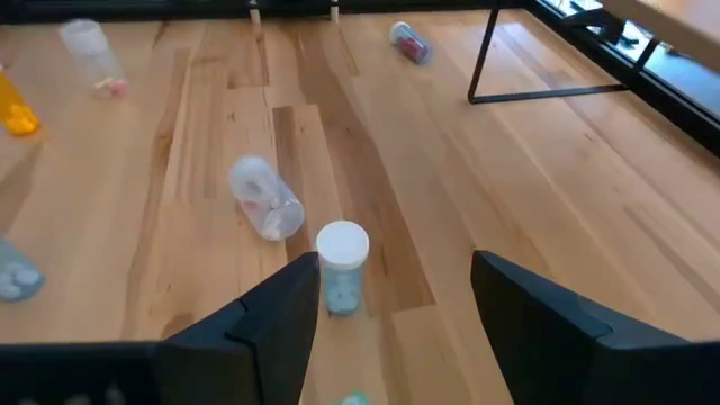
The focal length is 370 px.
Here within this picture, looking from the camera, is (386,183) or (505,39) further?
(505,39)

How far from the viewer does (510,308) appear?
0.271 ft

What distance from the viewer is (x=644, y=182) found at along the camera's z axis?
1.033 ft

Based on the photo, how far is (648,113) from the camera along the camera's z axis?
0.392 m

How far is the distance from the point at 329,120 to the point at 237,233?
147mm

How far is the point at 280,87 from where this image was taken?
1.253 ft

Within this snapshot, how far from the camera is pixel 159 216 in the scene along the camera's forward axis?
0.259 m

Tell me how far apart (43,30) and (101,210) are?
340 mm

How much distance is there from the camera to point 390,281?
236 millimetres

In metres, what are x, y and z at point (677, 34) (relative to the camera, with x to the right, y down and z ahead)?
(0.152, -0.083, 0.177)

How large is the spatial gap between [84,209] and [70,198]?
0.062 feet

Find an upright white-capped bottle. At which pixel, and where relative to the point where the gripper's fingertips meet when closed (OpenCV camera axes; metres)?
(342, 269), offset (-0.023, 0.014, 0.072)

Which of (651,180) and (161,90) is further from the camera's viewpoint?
(161,90)

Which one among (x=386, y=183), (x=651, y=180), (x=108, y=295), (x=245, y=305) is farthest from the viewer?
(x=651, y=180)

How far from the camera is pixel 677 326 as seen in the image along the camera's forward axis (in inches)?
8.89

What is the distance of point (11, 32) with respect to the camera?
0.426 metres

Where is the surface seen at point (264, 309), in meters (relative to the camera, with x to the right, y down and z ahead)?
(-0.019, 0.020, 0.069)

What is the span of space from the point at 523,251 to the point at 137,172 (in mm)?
301
